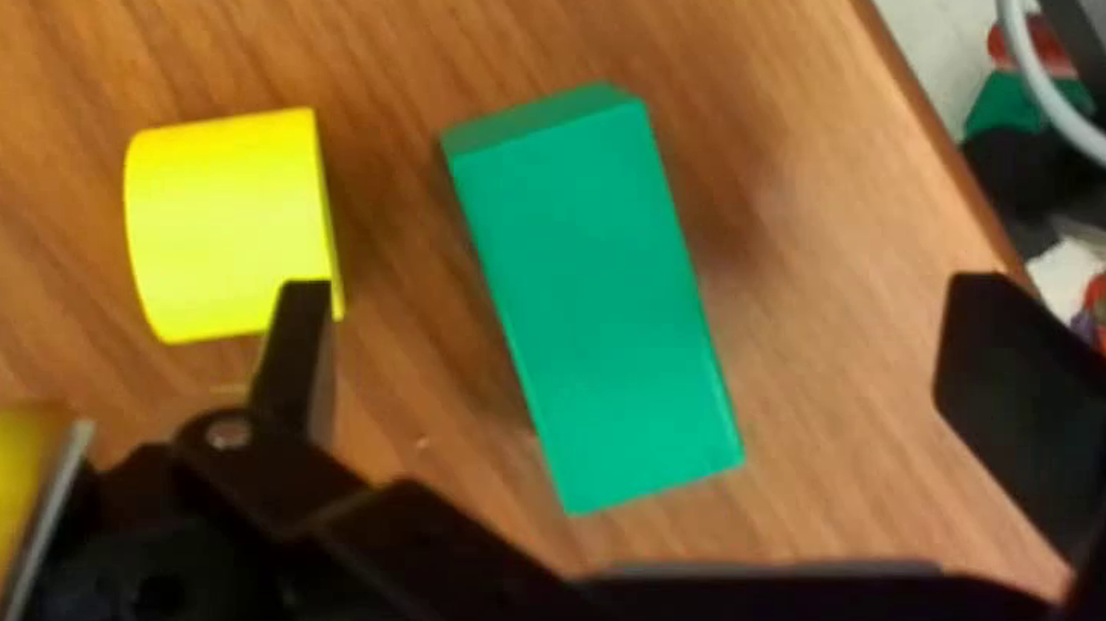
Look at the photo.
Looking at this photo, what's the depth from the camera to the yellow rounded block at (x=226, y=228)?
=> 0.180 m
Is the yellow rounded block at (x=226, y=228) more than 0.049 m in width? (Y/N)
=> N
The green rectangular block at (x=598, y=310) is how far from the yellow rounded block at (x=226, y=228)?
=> 0.061 m
